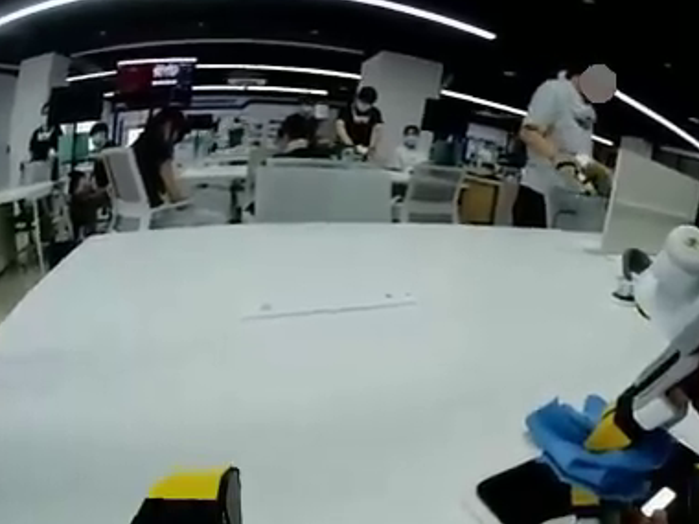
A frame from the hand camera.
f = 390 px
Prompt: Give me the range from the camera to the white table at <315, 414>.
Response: I'd estimate 35.2cm.

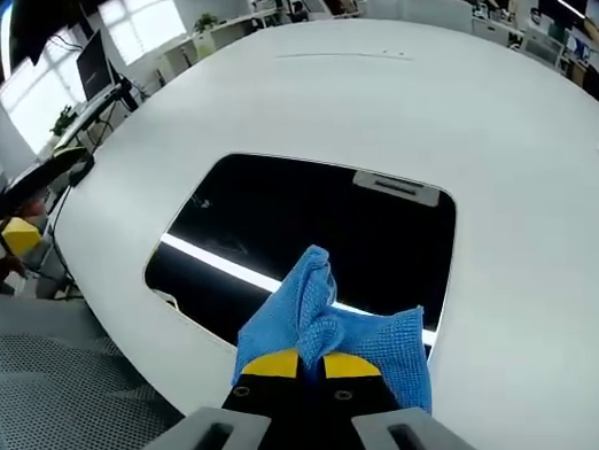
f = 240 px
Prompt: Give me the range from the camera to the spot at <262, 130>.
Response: I'd estimate 27.0cm.

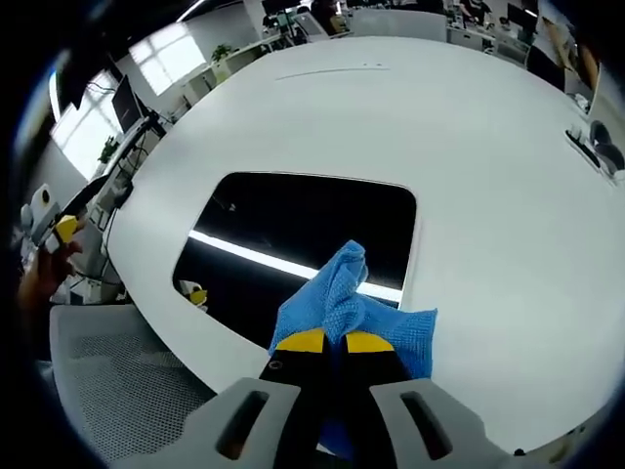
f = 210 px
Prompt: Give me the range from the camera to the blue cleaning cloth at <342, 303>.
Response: I'd estimate 10.1cm.

